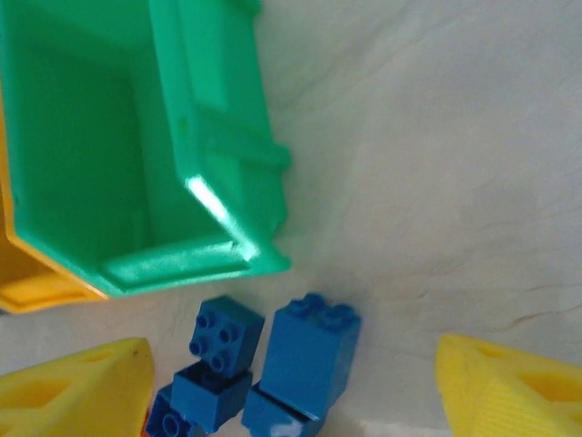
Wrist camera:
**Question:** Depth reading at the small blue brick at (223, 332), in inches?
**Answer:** 7.4 inches.

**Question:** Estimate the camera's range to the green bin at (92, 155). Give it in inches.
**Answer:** 8.1 inches.

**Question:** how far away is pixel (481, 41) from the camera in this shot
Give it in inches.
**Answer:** 5.7 inches.

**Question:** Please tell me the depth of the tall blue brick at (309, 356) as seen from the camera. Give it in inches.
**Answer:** 6.0 inches.

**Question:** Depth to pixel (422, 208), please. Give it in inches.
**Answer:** 6.2 inches.

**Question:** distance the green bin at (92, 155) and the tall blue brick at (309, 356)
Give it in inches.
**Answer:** 6.5 inches.

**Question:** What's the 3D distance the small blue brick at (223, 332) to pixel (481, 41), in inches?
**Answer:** 7.1 inches.

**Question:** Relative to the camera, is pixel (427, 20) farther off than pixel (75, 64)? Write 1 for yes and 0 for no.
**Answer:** 0

